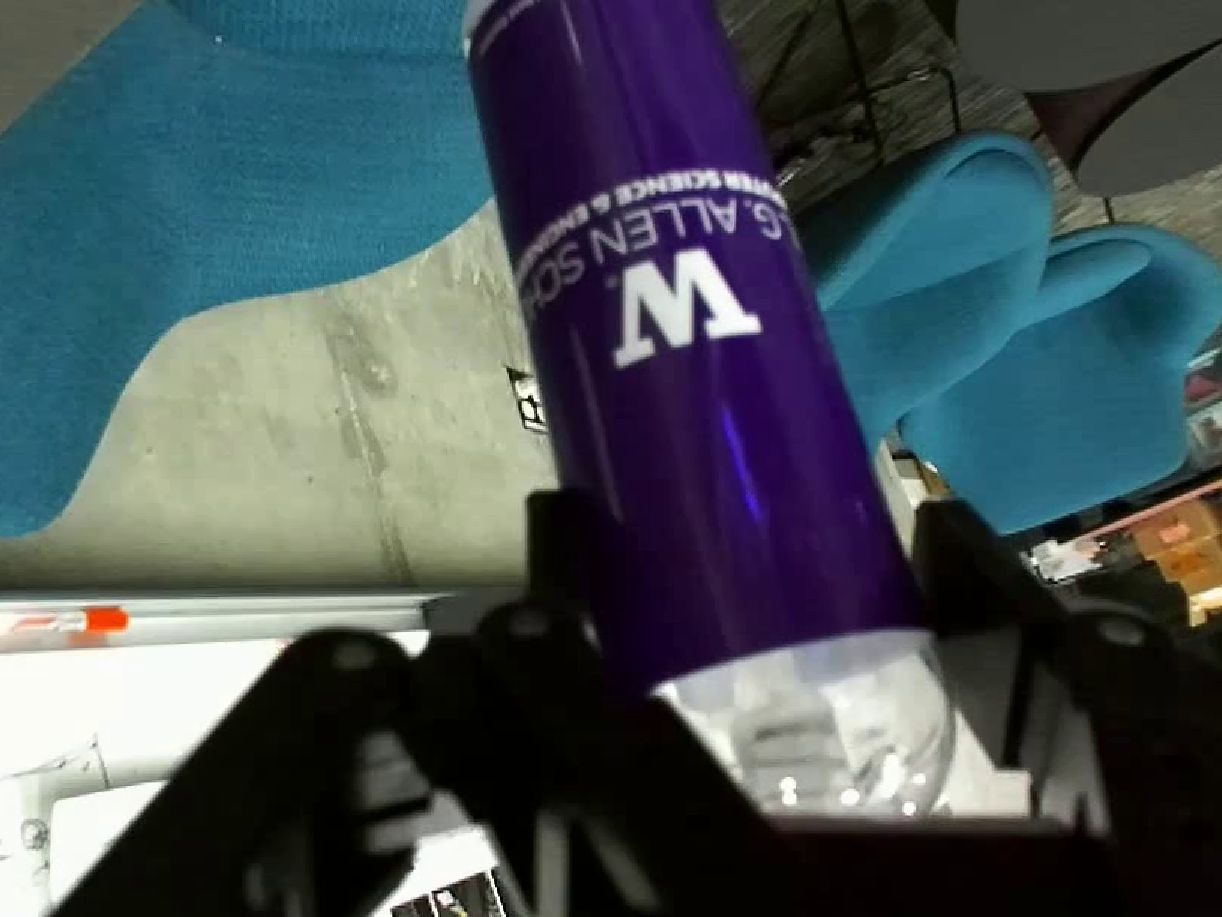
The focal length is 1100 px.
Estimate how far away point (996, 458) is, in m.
2.73
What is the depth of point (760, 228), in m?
0.17
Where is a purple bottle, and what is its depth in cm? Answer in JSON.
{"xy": [757, 610], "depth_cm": 13.9}
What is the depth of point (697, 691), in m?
0.14
